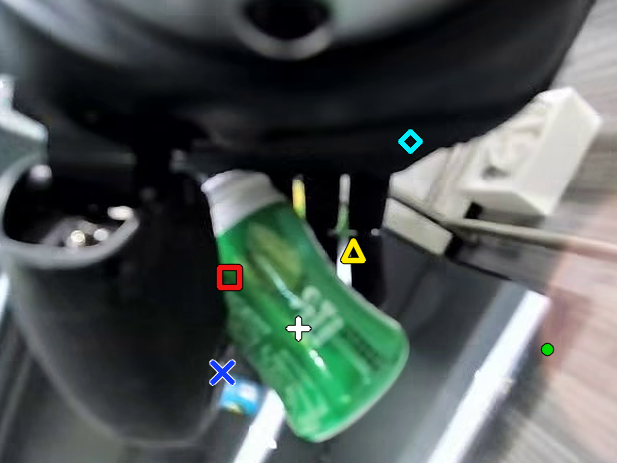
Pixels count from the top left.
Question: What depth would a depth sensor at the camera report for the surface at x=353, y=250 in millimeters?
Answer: 148 mm.

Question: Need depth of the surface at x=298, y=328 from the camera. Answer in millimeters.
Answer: 88 mm.

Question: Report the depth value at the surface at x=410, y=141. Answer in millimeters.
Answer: 66 mm.

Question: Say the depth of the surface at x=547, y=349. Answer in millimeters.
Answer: 623 mm.

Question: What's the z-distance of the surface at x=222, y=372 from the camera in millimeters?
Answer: 81 mm.

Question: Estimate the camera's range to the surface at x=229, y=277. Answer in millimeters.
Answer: 90 mm.

